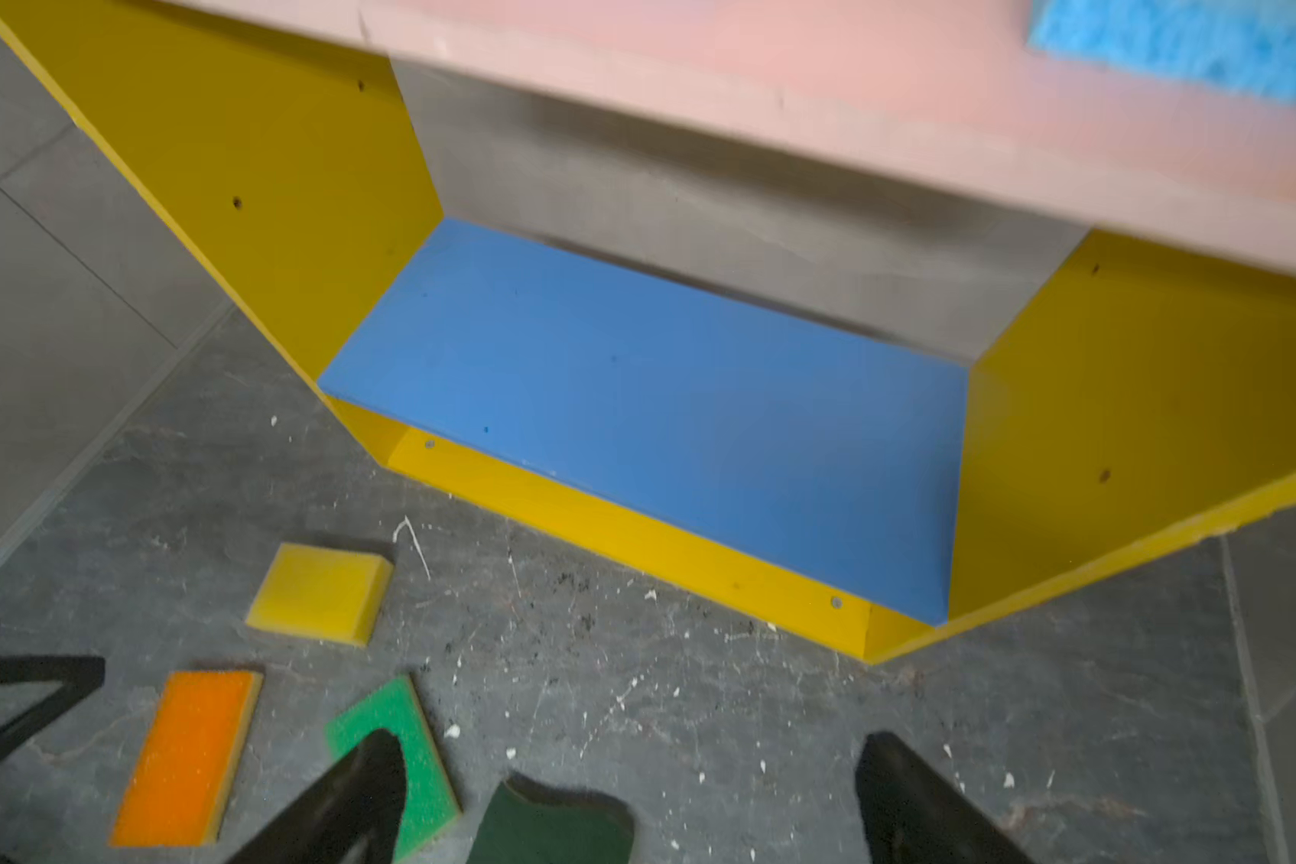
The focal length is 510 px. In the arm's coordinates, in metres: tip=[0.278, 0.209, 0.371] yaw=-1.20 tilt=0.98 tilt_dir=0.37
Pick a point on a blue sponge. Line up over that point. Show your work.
Blue sponge: at (1198, 33)
Going straight down, the gripper lands at: (631, 765)
Gap right in the image ≈ 0.133 m
Gap up in the image ≈ 0.134 m
Image right, in the arm's axes = (cos(yaw), sin(yaw)) = (cos(-1.20), sin(-1.20)) = (0.362, -0.932)
Image up, in the arm's axes = (-sin(yaw), cos(yaw)) = (0.932, 0.362)
Move = gap right × image right + gap up × image up = 0.133 × (0.362, -0.932) + 0.134 × (0.932, 0.362) = (0.173, -0.075) m
New position = tip + move = (0.278, 0.209) + (0.173, -0.075) = (0.451, 0.134) m
Distance to move = √(0.173² + (-0.075)²) = 0.189 m
Lined up already (within 0.02 m)? 0.189 ≥ 0.02, so no
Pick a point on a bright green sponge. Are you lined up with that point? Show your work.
Bright green sponge: at (393, 709)
Going straight down, the gripper lands at: (631, 765)
Gap right in the image ≈ -0.193 m
Gap up in the image ≈ 0.040 m
Image right, in the arm's axes = (cos(yaw), sin(yaw)) = (cos(-1.20), sin(-1.20)) = (0.362, -0.932)
Image up, in the arm's axes = (-sin(yaw), cos(yaw)) = (0.932, 0.362)
Move = gap right × image right + gap up × image up = -0.193 × (0.362, -0.932) + 0.040 × (0.932, 0.362) = (-0.033, 0.194) m
New position = tip + move = (0.278, 0.209) + (-0.033, 0.194) = (0.245, 0.403) m
Distance to move = √((-0.033)² + 0.194²) = 0.197 m
Lined up (within 0.02 m)? 0.197 ≥ 0.02, so no
